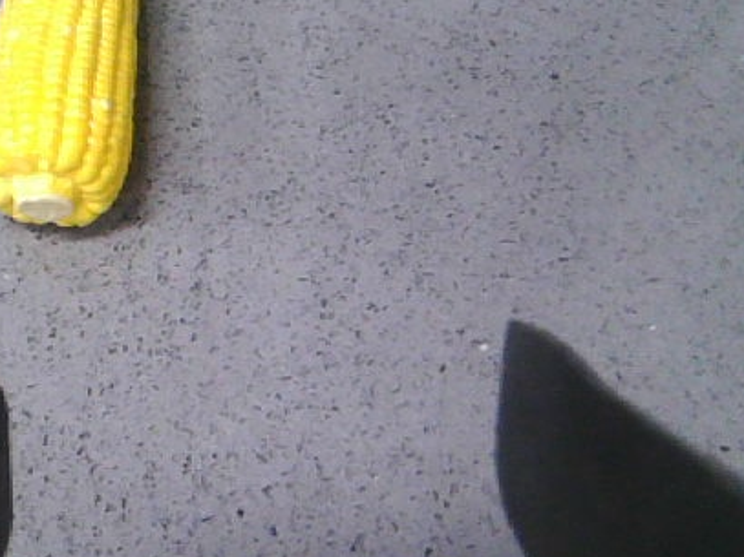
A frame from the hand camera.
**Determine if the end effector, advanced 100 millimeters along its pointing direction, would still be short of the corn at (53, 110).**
Yes

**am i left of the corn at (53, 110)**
No

